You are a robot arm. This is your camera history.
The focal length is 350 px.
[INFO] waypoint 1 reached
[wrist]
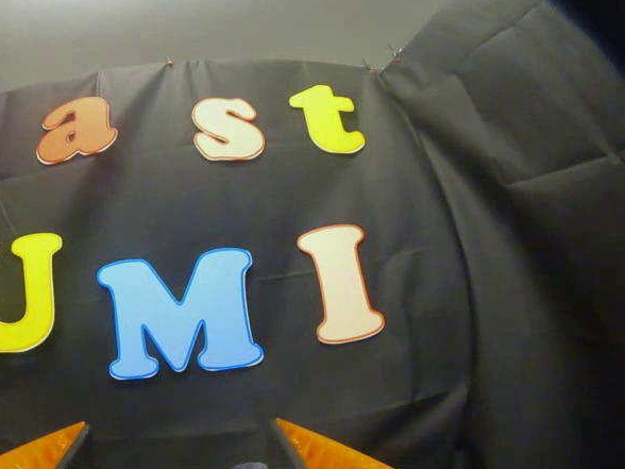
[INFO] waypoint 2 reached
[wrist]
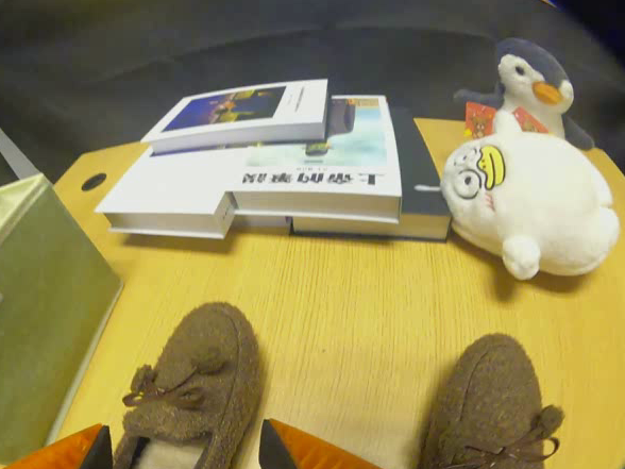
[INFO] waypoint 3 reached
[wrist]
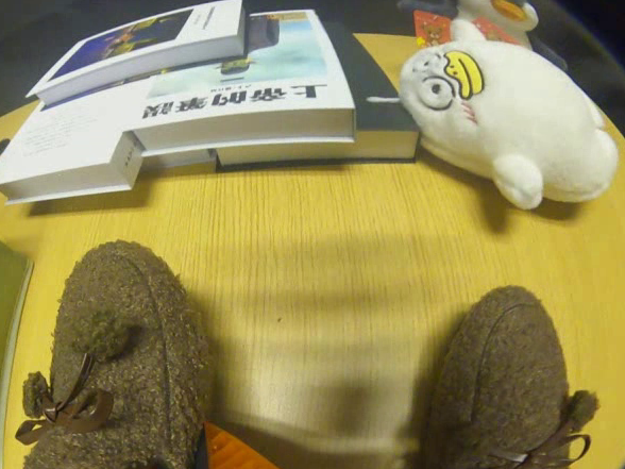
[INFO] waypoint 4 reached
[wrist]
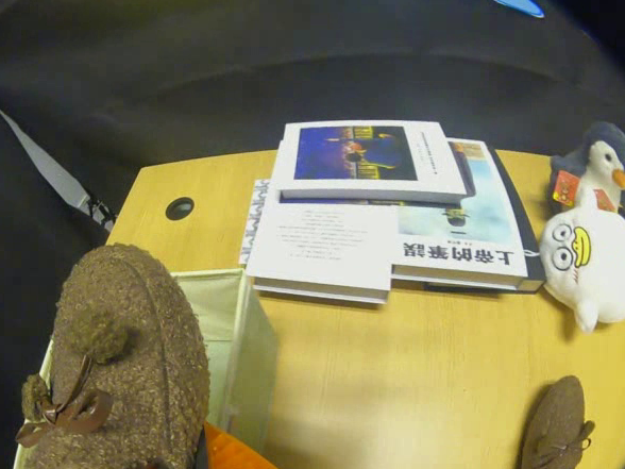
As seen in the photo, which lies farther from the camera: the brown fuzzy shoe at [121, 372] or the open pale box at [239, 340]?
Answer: The open pale box.
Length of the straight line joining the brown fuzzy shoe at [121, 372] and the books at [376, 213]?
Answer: Roughly 14.9 inches.
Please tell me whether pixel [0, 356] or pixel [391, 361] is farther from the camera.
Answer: Pixel [0, 356].
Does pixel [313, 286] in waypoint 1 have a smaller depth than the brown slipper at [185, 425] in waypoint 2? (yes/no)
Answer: No.
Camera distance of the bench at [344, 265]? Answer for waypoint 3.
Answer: Roughly 9.4 inches.
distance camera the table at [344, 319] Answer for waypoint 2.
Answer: Roughly 11.7 inches.
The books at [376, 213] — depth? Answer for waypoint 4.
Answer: Roughly 17.2 inches.
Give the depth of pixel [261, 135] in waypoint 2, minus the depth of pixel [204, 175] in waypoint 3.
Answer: 4.0 inches.
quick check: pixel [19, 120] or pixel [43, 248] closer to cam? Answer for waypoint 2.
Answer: Pixel [43, 248].
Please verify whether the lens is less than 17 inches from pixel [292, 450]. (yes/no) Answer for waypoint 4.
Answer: Yes.
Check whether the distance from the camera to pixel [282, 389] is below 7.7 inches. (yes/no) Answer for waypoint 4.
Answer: No.
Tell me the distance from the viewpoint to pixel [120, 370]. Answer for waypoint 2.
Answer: Roughly 10.4 inches.
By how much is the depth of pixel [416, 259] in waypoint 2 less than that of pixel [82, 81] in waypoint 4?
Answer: 8.5 inches.
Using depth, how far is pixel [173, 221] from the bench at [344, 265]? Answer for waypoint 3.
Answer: Roughly 5.6 inches.
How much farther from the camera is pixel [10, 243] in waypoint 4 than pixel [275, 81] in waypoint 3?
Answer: 15.1 inches.
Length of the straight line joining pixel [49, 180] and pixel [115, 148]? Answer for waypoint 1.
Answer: Roughly 8.1 inches.
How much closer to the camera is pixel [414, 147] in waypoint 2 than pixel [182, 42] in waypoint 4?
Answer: 3.9 inches.
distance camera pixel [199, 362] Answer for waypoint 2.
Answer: Roughly 8.9 inches.
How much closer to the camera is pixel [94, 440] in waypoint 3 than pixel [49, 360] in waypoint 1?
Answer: 19.2 inches.
